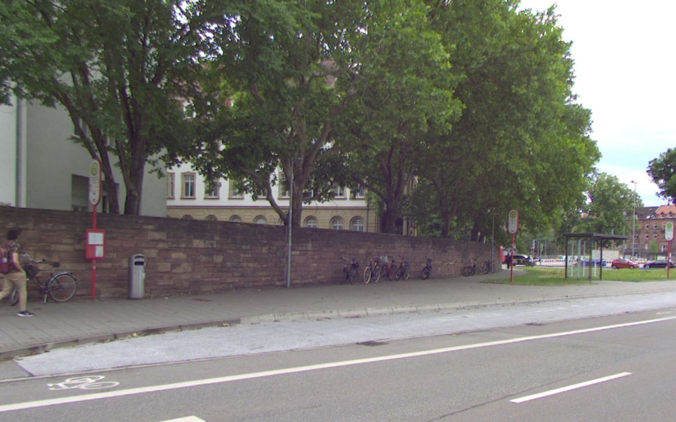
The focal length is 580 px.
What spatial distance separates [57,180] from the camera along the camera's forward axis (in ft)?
76.8

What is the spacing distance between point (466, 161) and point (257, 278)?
49.5 ft

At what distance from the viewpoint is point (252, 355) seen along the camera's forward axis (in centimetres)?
931

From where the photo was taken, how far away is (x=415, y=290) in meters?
21.6

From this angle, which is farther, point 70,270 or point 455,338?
point 70,270

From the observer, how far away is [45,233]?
14490mm

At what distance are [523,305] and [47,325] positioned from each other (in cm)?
1445

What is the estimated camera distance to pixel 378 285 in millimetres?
23691

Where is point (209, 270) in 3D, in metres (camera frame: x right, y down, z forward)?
(-4.10, 1.82, 18.44)

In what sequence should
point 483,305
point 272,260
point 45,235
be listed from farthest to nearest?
point 272,260
point 483,305
point 45,235

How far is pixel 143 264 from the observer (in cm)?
1601

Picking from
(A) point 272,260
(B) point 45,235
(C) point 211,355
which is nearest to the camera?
(C) point 211,355

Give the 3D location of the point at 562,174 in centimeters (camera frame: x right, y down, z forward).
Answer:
(1165, -179, 3070)

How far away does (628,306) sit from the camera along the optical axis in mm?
20130

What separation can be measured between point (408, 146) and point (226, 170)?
12204mm

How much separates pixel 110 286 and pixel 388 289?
978 centimetres

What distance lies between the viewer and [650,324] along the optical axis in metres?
14.7

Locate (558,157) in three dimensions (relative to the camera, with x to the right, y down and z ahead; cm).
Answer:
(1118, -260, 3003)

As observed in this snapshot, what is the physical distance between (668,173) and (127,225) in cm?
5154

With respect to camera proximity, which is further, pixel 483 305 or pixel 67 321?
pixel 483 305

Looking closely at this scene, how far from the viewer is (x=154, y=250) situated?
1685cm

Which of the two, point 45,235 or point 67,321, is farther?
point 45,235

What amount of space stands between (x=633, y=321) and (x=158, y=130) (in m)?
15.7
